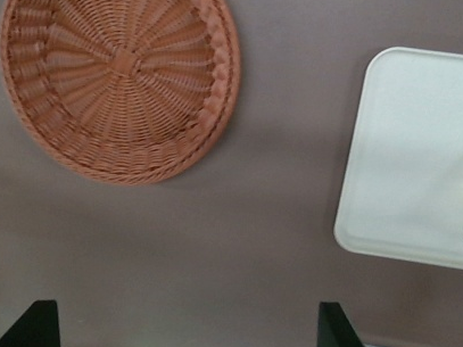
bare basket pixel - (120,55)
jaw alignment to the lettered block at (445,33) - not in view
